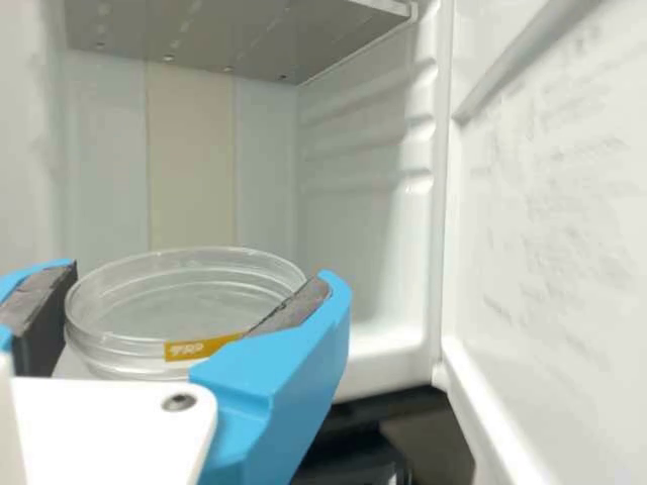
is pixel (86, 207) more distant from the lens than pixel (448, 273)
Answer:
Yes.
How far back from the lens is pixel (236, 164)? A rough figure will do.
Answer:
It's roughly 526mm from the lens.
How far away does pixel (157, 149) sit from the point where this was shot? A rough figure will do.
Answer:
Pixel (157, 149) sits about 495mm away.
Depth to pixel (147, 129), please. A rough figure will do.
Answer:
490mm, roughly.
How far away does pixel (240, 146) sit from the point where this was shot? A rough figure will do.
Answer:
About 525mm from the camera.
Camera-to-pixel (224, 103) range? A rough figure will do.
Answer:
The camera is 514mm from pixel (224, 103).
